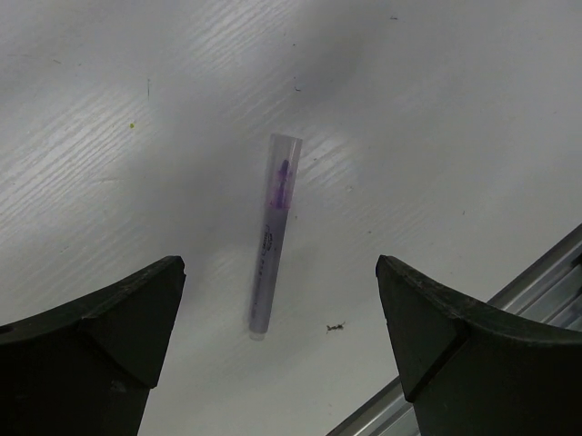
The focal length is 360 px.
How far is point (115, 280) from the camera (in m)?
0.185
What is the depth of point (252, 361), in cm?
22.2
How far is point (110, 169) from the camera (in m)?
0.170
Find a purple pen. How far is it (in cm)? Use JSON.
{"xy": [285, 147], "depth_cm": 19.2}
